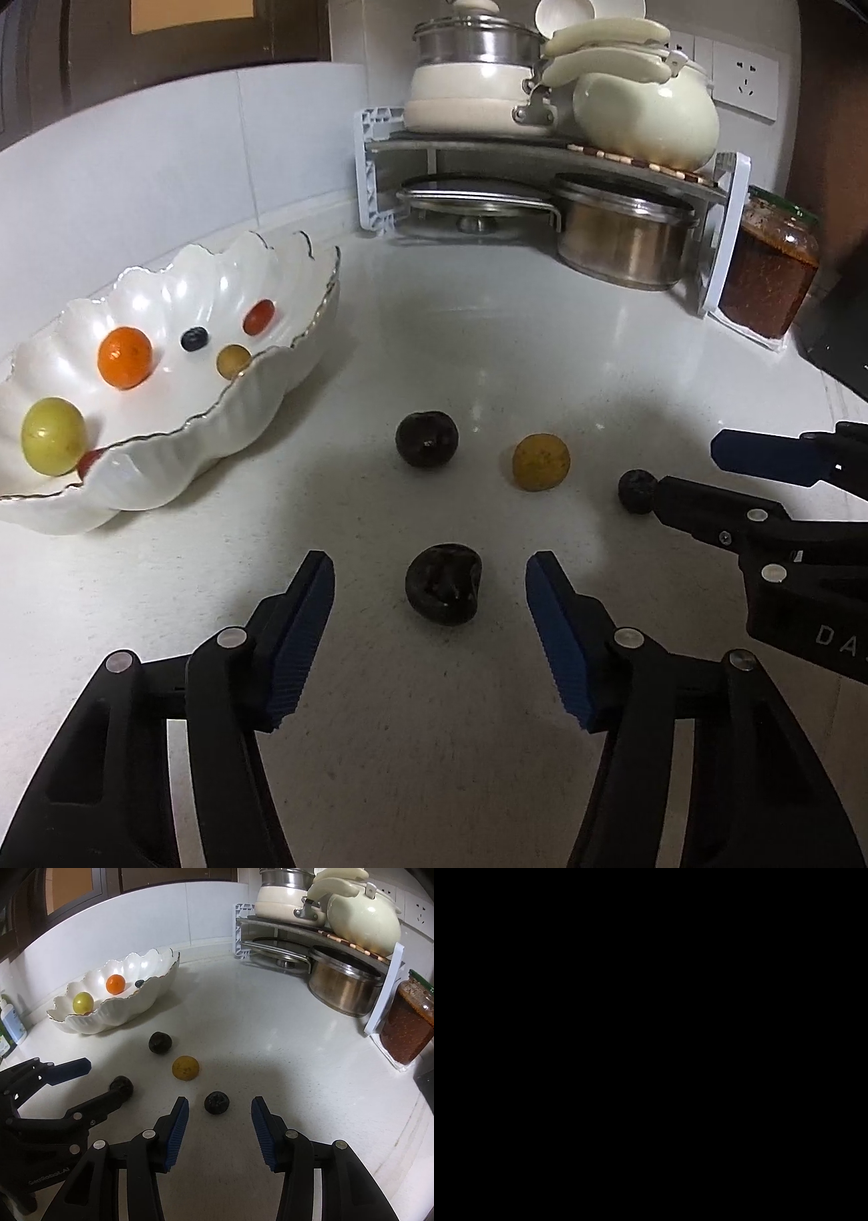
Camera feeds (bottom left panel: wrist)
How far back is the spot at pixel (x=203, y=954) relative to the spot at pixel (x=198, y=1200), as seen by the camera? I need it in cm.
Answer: 37.1 centimetres
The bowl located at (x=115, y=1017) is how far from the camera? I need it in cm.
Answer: 21.2 centimetres
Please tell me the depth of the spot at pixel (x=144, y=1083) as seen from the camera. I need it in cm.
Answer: 17.8 centimetres
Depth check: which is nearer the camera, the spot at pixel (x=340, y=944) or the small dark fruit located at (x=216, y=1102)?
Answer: the small dark fruit located at (x=216, y=1102)
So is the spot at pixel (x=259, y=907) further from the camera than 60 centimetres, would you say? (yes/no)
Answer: no
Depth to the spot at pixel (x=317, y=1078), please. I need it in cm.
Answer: 17.1 centimetres
